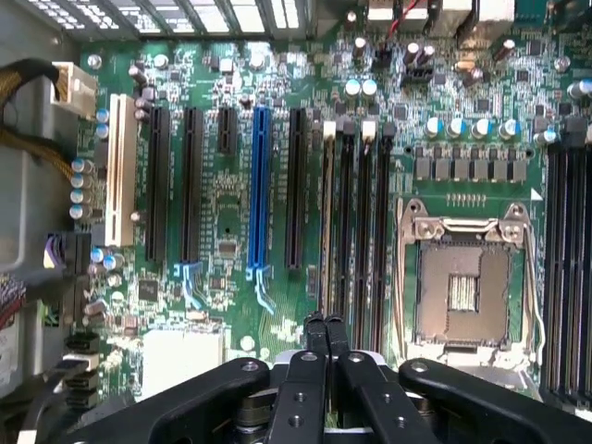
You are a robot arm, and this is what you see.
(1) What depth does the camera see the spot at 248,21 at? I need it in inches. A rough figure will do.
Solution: 8 in
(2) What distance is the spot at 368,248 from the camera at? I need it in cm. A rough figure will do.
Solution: 21 cm
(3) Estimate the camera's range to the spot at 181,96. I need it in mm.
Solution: 217 mm
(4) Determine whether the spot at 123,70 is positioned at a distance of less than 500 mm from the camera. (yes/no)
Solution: yes
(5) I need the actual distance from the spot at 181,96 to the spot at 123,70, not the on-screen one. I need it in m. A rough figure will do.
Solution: 0.04 m
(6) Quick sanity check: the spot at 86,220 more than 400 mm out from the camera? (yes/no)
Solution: no
